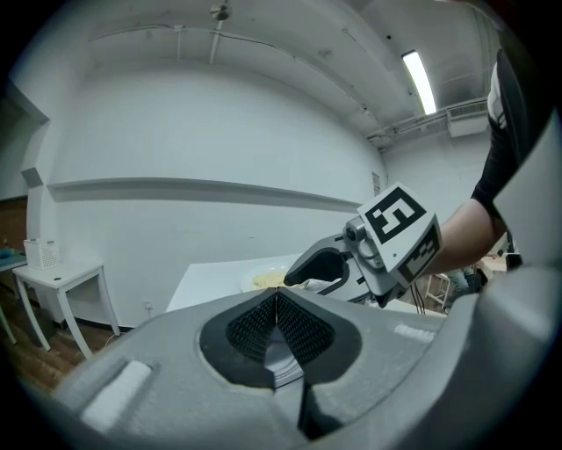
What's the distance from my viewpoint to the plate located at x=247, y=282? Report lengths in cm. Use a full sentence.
The distance between the camera and the plate located at x=247, y=282 comes out to 25 centimetres.
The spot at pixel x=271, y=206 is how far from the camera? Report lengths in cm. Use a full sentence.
From the viewpoint of this photo, the spot at pixel x=271, y=206 is 142 centimetres away.
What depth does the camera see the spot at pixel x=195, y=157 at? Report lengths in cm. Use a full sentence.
Looking through the camera, the spot at pixel x=195, y=157 is about 93 centimetres away.
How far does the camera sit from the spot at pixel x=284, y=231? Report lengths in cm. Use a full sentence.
The depth of the spot at pixel x=284, y=231 is 149 centimetres.
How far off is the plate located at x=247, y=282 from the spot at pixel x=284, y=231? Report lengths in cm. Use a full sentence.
The Euclidean distance from the spot at pixel x=284, y=231 to the plate located at x=247, y=282 measures 125 centimetres.
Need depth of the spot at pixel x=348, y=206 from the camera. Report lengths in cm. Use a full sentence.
The range from the camera to the spot at pixel x=348, y=206 is 208 centimetres.
